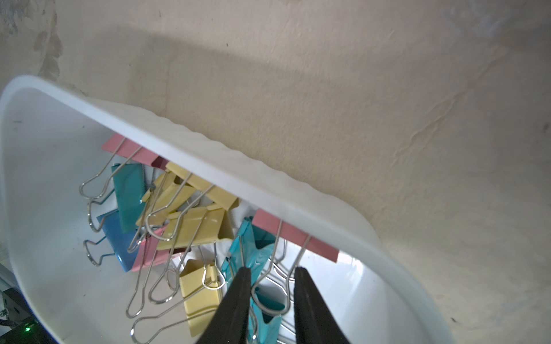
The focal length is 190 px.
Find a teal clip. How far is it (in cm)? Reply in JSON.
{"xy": [129, 179], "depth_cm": 15.4}
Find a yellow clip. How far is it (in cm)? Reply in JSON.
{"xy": [219, 195], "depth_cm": 12.5}
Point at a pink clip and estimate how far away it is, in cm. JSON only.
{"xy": [144, 156], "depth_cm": 14.0}
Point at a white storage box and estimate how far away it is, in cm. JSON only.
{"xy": [56, 125], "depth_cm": 13.2}
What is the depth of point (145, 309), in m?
0.161
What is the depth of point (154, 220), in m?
0.150
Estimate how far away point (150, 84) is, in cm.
15.3
